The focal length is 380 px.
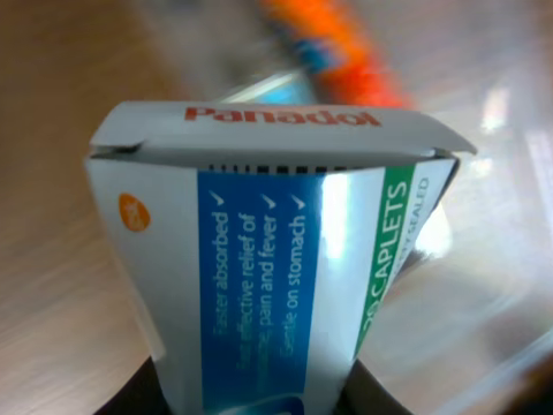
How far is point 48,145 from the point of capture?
0.684 feet

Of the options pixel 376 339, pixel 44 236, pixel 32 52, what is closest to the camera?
pixel 32 52

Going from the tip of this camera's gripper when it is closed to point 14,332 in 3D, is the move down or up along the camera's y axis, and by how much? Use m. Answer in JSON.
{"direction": "down", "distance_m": 0.046}

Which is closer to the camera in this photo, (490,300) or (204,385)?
(204,385)

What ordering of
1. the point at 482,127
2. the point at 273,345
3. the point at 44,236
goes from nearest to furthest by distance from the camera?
the point at 273,345 → the point at 44,236 → the point at 482,127

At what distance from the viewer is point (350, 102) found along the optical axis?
248 millimetres

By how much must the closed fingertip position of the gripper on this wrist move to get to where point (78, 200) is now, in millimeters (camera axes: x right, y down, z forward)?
(-114, -39, 125)

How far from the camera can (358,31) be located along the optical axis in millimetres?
239

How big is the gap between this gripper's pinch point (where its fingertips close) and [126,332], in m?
0.189

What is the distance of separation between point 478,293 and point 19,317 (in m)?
0.346

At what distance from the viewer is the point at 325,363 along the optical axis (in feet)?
0.203

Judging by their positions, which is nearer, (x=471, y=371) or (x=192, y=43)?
(x=192, y=43)

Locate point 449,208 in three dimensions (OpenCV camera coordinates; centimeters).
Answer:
(13.1, 0.0, 29.1)

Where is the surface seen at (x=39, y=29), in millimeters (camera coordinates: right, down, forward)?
(-128, -96, 193)

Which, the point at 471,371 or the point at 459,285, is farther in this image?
the point at 471,371

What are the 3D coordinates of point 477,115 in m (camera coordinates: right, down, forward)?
(0.145, -0.066, 0.277)

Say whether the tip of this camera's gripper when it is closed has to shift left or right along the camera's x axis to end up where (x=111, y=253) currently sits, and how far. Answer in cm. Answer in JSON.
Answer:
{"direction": "left", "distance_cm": 10.0}

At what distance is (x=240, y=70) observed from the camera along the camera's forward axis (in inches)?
8.89

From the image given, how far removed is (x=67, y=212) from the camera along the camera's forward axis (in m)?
0.220

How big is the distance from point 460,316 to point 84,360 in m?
0.295

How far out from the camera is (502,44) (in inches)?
10.53

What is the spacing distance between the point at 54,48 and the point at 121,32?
0.122ft

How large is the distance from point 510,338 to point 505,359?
2.1 centimetres

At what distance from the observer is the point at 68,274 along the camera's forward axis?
22.9 centimetres

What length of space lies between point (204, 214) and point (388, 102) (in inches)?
9.19

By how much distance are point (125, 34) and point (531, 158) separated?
0.304m

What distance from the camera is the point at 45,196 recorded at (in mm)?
214
